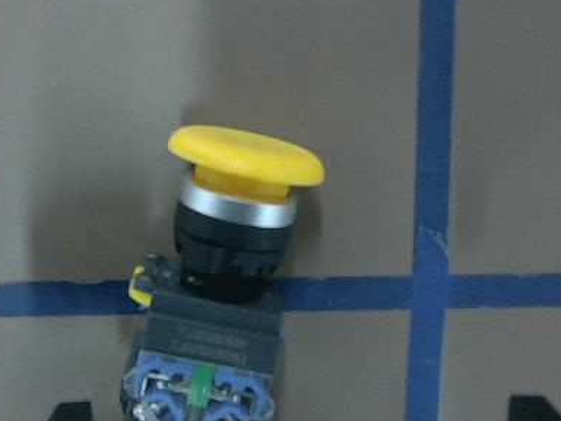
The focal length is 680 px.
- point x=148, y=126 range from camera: 7 inches
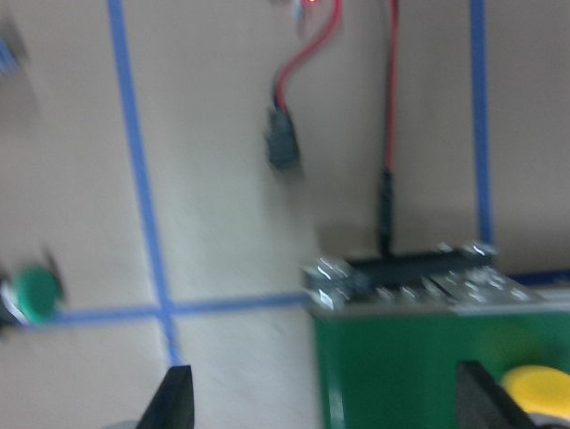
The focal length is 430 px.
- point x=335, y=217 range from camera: 12 inches
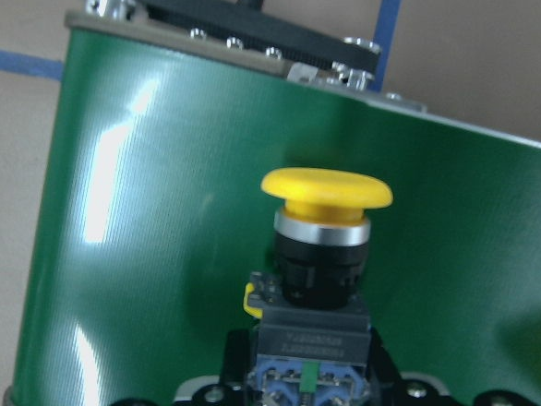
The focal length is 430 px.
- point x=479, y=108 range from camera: 9 inches
